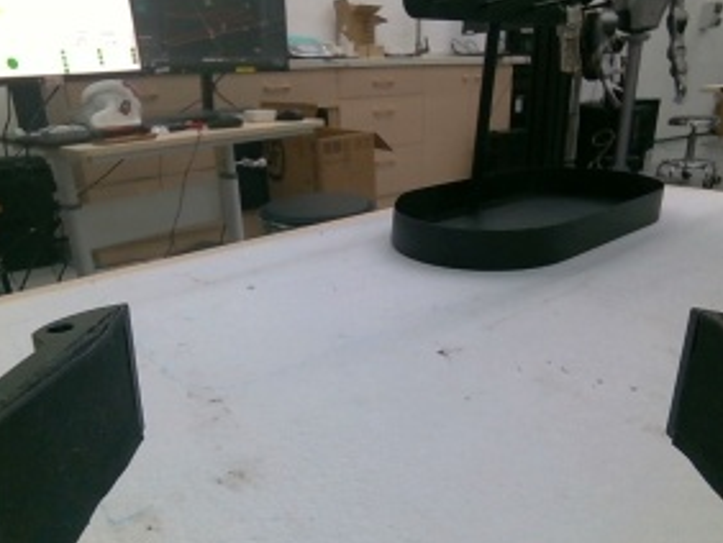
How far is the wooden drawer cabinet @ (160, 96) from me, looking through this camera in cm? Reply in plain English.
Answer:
Around 208.4 cm.
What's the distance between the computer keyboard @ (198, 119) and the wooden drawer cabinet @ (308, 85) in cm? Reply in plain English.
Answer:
I get 103.2 cm.
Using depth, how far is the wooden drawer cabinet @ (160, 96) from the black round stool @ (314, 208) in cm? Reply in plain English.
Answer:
Estimated: 105.7 cm.
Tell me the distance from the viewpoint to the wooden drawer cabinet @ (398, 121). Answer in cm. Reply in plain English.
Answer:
Maybe 296.8 cm.
